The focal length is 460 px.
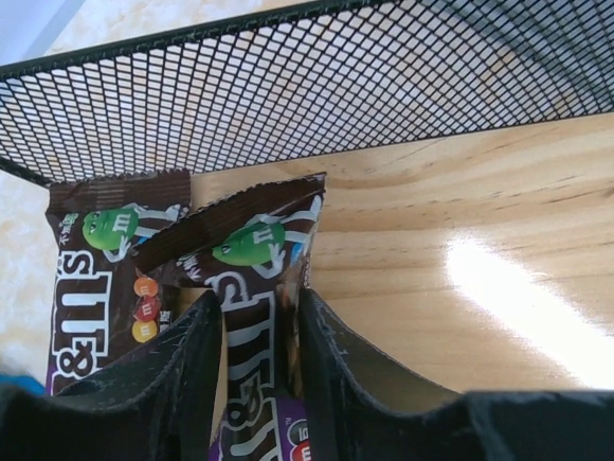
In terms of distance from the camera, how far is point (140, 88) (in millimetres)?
121

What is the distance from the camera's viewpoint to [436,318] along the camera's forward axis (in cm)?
16.0

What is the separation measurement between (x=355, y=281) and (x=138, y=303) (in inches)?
3.07

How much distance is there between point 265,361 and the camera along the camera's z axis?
0.131 meters

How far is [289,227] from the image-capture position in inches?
5.27

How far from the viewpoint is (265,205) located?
0.132 m

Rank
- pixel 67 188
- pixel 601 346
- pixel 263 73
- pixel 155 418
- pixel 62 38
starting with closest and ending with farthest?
pixel 155 418 < pixel 263 73 < pixel 601 346 < pixel 67 188 < pixel 62 38

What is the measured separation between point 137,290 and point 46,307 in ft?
0.864

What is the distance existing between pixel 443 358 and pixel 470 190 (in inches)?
2.33

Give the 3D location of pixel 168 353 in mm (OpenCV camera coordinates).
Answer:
(-27, 24, 88)

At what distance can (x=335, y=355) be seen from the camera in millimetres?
90

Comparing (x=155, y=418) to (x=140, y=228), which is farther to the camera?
(x=140, y=228)

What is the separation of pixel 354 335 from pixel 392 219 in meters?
0.072

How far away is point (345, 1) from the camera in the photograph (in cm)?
9.7

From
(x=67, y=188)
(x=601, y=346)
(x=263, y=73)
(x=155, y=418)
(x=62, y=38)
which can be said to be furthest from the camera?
(x=62, y=38)

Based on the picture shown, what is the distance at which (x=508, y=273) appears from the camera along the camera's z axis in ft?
0.522

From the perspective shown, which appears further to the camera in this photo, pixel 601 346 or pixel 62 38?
pixel 62 38

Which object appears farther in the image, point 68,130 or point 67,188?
point 67,188

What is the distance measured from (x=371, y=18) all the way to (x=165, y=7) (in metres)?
0.348

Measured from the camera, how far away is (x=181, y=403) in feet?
0.226

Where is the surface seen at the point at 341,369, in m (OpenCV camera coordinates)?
(0.006, 0.025, 0.083)

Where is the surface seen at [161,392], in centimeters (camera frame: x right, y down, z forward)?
(-2.2, 2.4, 6.7)

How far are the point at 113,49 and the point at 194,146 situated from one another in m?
0.057
